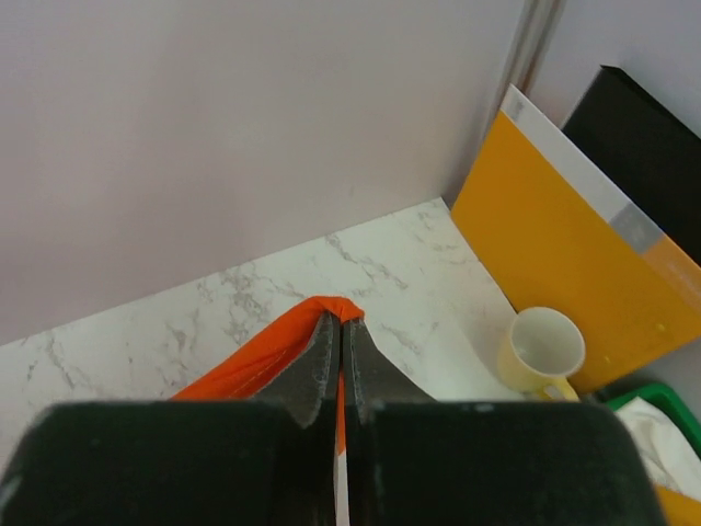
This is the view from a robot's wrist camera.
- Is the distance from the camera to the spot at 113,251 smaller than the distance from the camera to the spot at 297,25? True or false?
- False.
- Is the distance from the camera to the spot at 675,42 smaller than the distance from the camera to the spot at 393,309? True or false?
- True.
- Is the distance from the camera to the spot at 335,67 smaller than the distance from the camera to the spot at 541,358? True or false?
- True.
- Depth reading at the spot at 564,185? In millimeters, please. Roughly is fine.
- About 461 mm.
